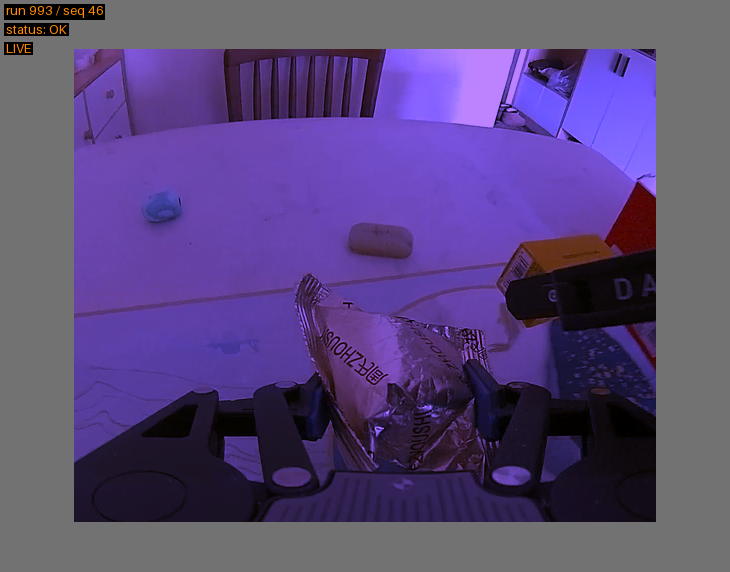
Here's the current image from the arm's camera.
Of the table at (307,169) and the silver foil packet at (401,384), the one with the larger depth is the table.
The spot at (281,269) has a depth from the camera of 0.278 m.
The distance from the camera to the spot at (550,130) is 2.396 m.
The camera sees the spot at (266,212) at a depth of 0.322 m.
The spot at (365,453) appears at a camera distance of 0.112 m.
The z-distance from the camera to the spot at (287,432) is 0.078 m.
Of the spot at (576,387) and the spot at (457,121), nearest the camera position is the spot at (576,387).
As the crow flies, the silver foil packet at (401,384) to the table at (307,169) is 0.310 m.
